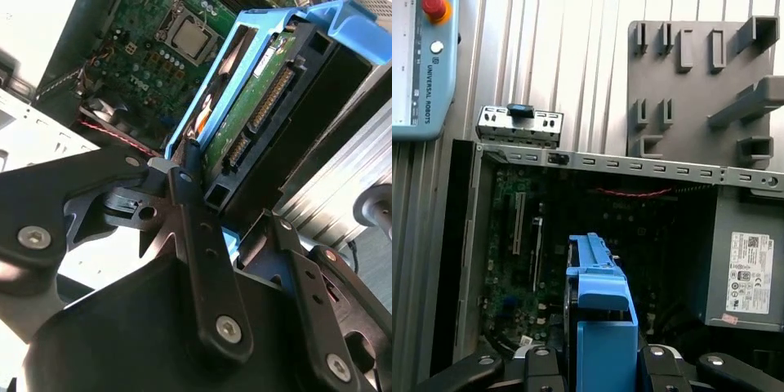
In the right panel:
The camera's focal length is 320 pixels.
Query: what depth is the grey power supply at (748, 269) at
Reply in plain English.
Result: Approximately 321 mm.
Query: Please report the distance between the lens and the spot at pixel (770, 127). Reply in plain English.
Result: The camera is 491 mm from the spot at pixel (770, 127).
Query: By what amount is the spot at pixel (530, 38) deeper than the disk at (598, 310)? Reply in plain English.
Result: The spot at pixel (530, 38) sits 363 mm further back.
Query: Which object lies further away from the lens, the spot at pixel (778, 79) or the spot at pixel (526, 166)? Reply in plain English.
Result: The farther one is the spot at pixel (526, 166).
